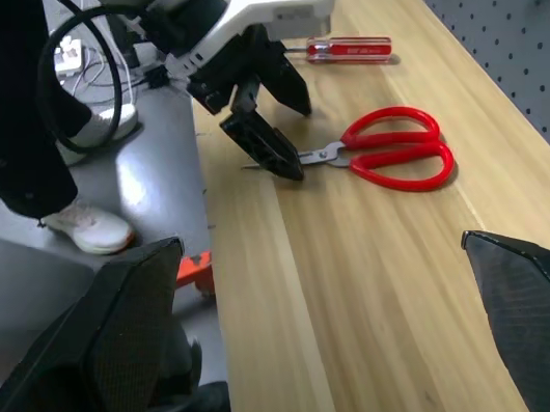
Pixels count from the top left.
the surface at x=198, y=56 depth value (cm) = 27.1
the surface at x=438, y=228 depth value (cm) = 29.0
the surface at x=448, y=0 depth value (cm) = 47.1
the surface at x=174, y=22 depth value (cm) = 26.0
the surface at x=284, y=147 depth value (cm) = 31.2
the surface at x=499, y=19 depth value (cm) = 39.0
